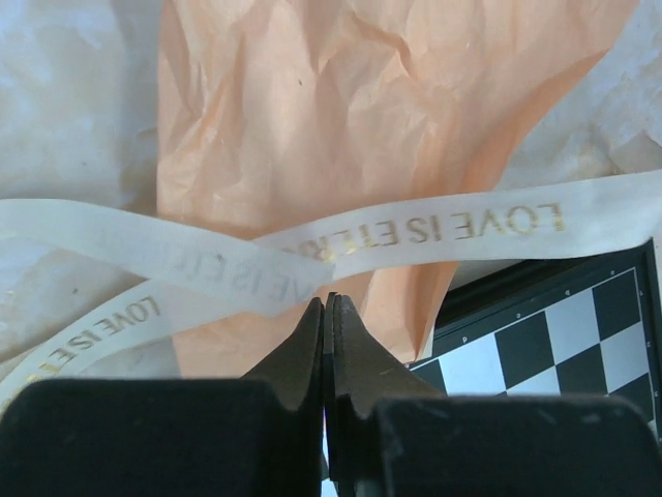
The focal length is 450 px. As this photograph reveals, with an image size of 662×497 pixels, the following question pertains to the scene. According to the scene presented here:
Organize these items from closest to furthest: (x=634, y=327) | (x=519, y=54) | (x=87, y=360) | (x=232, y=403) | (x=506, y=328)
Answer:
(x=232, y=403)
(x=519, y=54)
(x=87, y=360)
(x=506, y=328)
(x=634, y=327)

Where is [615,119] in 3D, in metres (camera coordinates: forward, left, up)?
(0.300, -0.194, 0.088)

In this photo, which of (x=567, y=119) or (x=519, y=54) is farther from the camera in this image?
(x=567, y=119)

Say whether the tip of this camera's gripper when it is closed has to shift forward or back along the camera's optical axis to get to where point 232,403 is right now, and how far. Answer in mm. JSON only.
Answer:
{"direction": "back", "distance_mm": 116}

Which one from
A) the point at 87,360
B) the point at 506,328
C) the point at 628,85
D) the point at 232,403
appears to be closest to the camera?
the point at 232,403

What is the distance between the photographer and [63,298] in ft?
0.678

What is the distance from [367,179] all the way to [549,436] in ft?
0.486

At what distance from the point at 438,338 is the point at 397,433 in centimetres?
20.4

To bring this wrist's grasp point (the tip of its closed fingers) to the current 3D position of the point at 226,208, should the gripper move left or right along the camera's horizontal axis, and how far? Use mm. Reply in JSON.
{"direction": "left", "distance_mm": 43}

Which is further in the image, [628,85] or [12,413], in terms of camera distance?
[628,85]

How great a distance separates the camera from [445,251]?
15.6 cm

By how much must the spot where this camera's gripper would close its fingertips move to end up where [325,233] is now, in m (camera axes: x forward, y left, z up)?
(0.017, 0.003, 0.025)

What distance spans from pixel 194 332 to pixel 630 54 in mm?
327

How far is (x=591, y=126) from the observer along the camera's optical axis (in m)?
0.294

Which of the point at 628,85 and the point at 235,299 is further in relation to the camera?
the point at 628,85

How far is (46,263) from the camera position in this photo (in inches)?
7.99

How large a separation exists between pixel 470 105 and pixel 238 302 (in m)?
0.120

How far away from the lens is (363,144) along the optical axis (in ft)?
0.572

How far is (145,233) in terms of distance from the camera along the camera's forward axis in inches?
7.17

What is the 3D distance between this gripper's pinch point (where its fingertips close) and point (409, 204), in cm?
4.5

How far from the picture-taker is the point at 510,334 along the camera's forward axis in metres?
0.244

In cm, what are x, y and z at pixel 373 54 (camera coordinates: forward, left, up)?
(16.9, -1.6, 7.3)

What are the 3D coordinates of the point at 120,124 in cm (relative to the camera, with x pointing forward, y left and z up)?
(20.6, 9.8, 5.7)

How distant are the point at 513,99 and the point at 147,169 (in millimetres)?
164

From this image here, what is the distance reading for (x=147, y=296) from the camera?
19.5 cm

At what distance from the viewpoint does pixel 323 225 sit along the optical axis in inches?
6.54

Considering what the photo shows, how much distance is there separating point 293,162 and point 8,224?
0.419 ft
